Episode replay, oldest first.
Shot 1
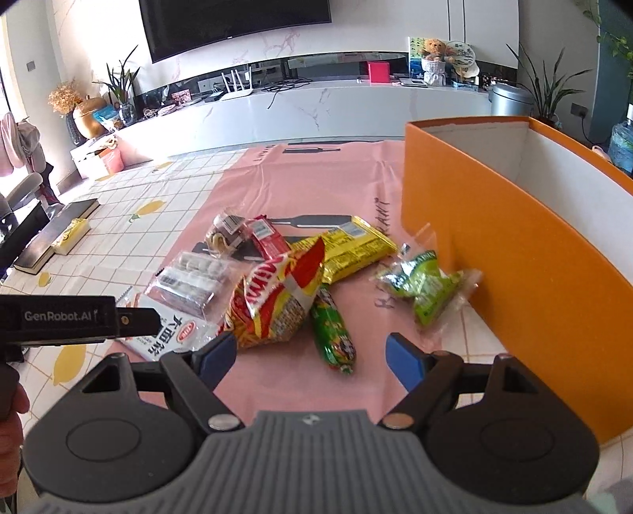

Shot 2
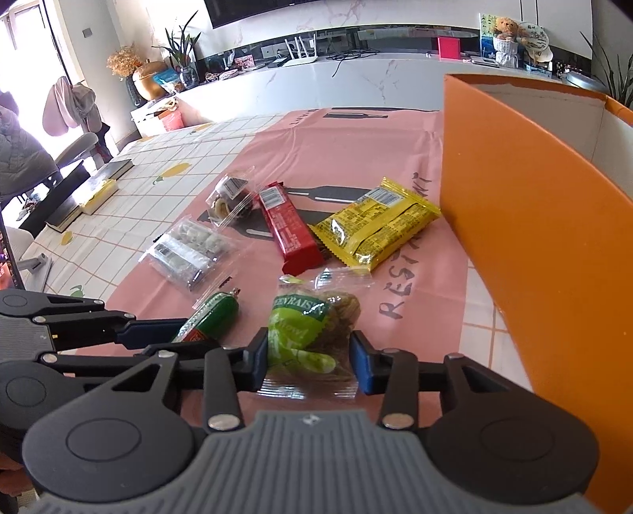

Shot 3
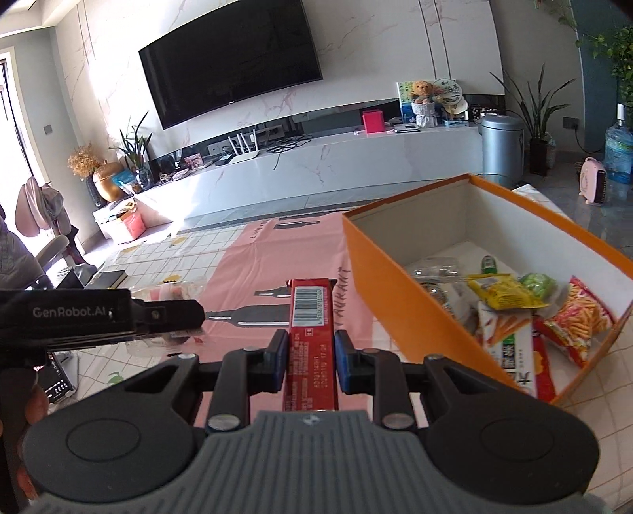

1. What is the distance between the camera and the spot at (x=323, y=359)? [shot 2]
The spot at (x=323, y=359) sits about 12.1 cm away.
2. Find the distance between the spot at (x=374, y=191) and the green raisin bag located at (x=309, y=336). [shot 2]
About 16.0 cm apart.
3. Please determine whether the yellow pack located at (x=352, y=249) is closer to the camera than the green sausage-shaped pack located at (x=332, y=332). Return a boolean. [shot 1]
false
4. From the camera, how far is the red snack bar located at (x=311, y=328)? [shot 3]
Roughly 12.9 cm.
